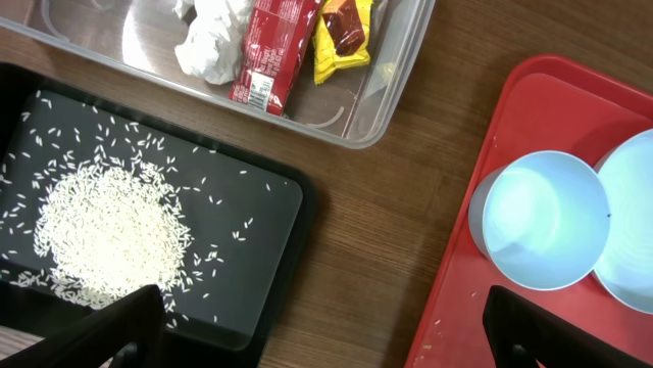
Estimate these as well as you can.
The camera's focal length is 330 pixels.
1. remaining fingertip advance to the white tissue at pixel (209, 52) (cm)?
18.6
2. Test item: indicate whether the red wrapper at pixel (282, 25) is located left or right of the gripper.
left
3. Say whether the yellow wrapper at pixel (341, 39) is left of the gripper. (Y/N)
N
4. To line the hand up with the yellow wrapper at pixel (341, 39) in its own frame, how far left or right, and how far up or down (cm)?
right: 1.1 / up: 6.0
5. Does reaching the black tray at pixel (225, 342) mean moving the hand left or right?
left
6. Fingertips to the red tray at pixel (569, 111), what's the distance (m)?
0.353
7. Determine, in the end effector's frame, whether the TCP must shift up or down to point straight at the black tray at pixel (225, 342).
down
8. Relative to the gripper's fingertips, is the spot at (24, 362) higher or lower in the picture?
lower
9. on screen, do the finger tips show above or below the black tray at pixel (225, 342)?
above
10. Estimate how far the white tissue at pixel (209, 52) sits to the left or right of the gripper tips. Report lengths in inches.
left: 3.4
